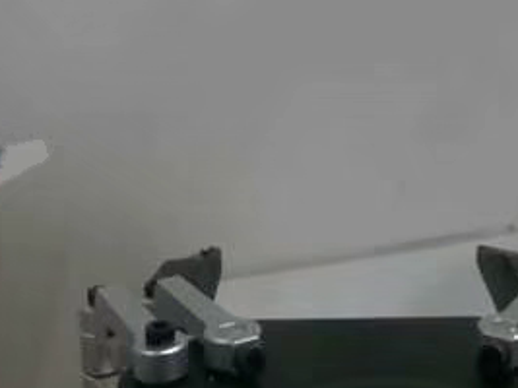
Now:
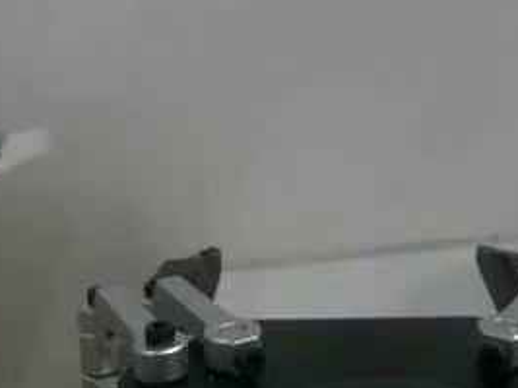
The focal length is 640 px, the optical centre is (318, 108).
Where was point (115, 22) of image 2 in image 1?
[110, 27]
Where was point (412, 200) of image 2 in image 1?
[423, 194]
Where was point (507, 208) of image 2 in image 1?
out of view
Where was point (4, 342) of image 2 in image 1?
[12, 363]
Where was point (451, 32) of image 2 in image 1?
[453, 18]
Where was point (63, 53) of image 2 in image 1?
[58, 62]
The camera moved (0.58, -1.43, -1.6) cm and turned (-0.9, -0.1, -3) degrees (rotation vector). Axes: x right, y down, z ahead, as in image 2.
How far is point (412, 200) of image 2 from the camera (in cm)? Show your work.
Match in image 1: (423, 194)
Lens distortion: small
Corrected for the turn = (423, 194) rotated by (0.9, 0.1, 3) degrees = (420, 189)
Shift in y = 189 − 200 = -11 px
Pixels from centre = 189 − 108 = 81 px
Depth = (focal length × move down − pixels from centre × move ahead) / shift = (640 × (-1.43) − 81 × (-1.6)) / (-11) = (-915.2 − (-129.6)) / (-11) = -785.6 / (-11) = 71.4 cm
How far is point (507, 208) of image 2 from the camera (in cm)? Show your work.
Match in image 1: out of view, so can't triangulate
Depth by eye ≈ 70.5 cm
